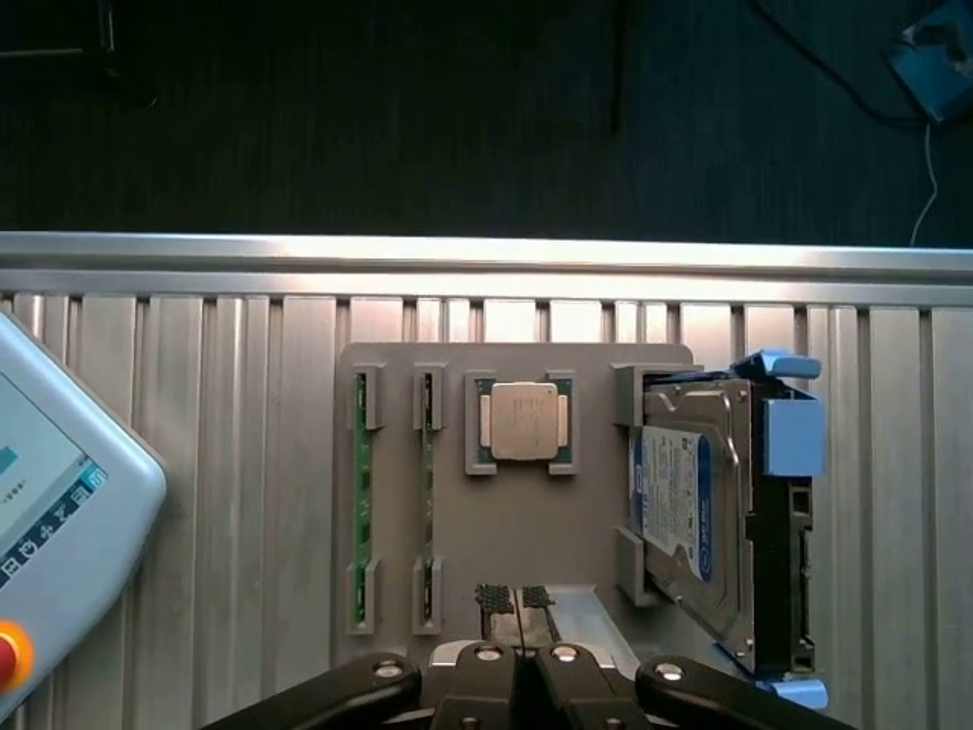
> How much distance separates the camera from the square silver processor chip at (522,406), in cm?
33.6 centimeters
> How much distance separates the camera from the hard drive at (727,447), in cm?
21.7 centimeters
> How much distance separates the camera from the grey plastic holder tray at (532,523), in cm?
34.7 centimeters
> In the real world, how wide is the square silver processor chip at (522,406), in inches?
1.5 inches
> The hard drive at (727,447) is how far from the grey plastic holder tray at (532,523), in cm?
15.5 centimeters
